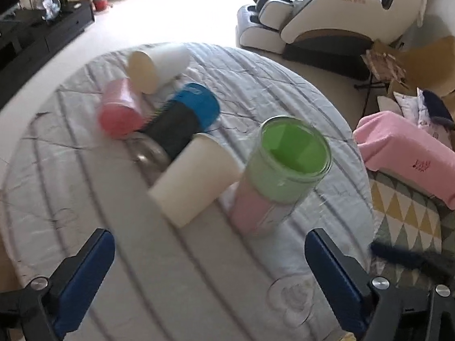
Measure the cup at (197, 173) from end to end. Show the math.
Actual span ≈ 8.8 cm
Edges: (159, 207), (225, 149)
Apparent span = √((225 − 159)² + (207 − 149)²) = 88 px
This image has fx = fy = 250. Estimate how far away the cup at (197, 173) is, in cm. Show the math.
Depth = focal length × actual span ÷ apparent span = 250 × 8.8 ÷ 88 = 25.0 cm
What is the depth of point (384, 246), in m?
0.181
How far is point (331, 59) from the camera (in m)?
1.627
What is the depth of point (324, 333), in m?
0.225
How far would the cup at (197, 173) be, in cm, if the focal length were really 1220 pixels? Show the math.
Depth = focal length × actual span ÷ apparent span = 1220 × 8.8 ÷ 88 = 122.0 cm
